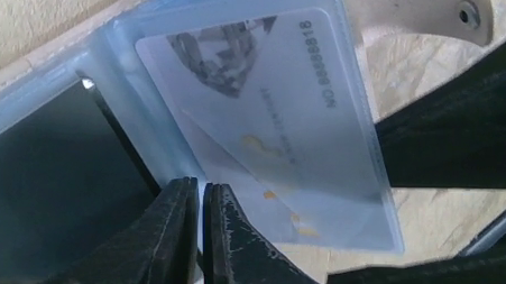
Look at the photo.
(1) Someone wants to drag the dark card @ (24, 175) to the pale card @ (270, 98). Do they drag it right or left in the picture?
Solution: right
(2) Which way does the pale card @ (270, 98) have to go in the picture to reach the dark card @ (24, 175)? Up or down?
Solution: down
